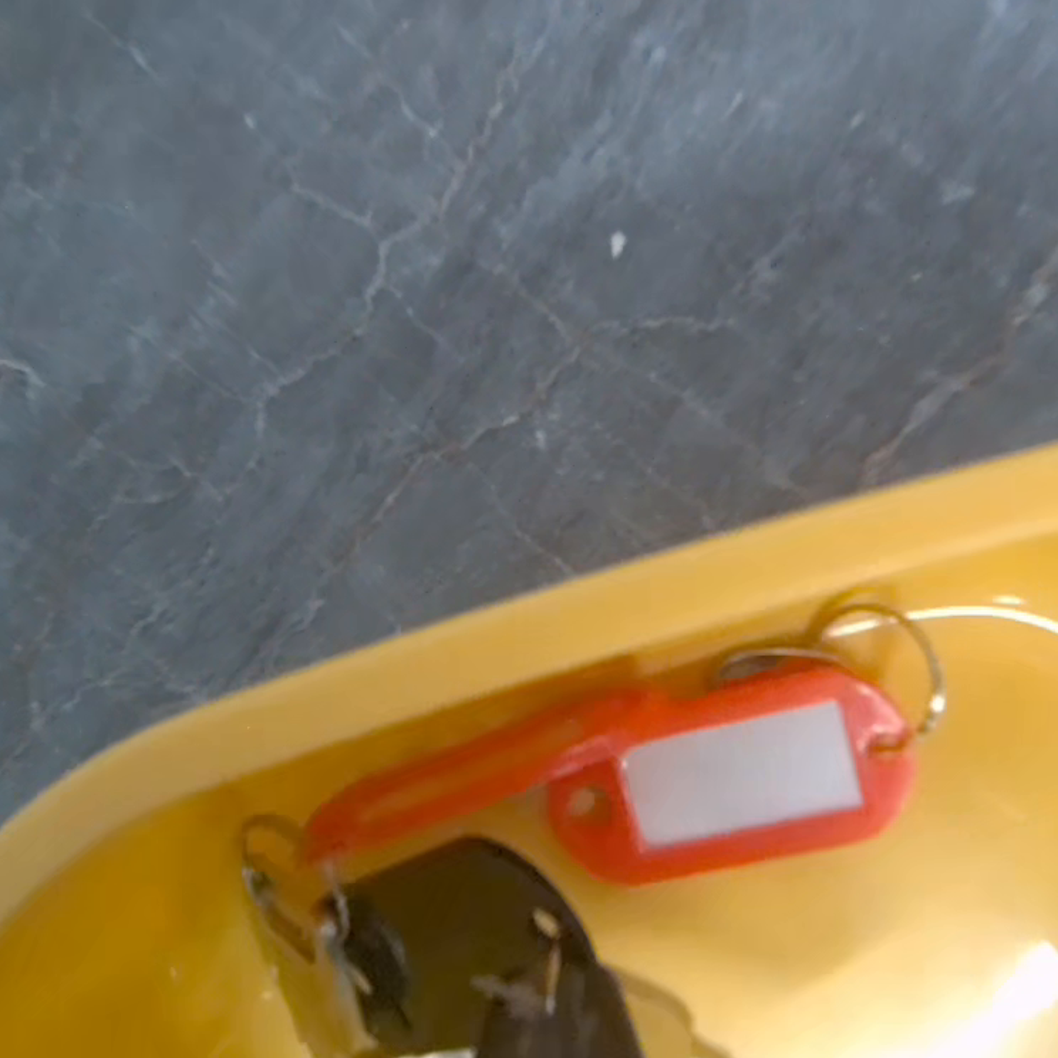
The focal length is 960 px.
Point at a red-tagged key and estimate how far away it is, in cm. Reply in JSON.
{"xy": [754, 772], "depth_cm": 12.4}
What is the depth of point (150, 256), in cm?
14.5
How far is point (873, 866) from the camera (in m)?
0.13
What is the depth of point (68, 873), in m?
0.08
